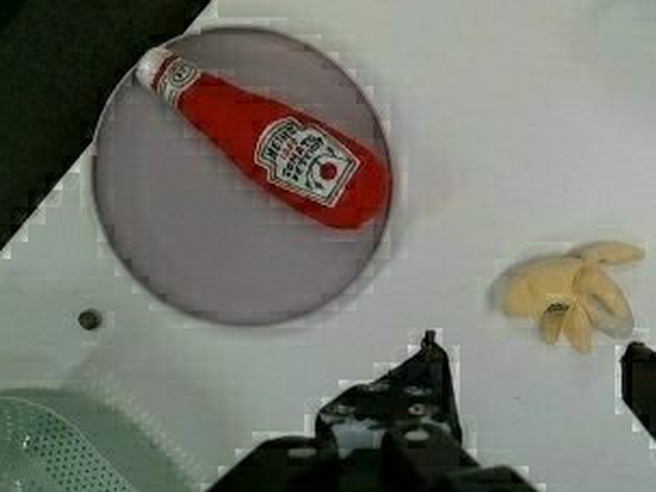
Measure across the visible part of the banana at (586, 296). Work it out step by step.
Physical size ≈ 9.6 cm
Edges: (512, 285), (627, 302)
Apparent size = sqrt((627 - 512)^2 + (302 - 285)^2) = 116 px
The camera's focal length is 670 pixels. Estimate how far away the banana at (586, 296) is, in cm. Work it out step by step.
Depth = focal length * physical size / apparent size = 670 * 9.6 / 116 = 55.4 cm
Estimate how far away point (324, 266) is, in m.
0.563
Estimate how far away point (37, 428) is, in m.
0.517
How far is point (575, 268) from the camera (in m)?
0.549
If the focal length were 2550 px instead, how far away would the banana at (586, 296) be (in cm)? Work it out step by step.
Depth = focal length * physical size / apparent size = 2550 * 9.6 / 116 = 211.0 cm
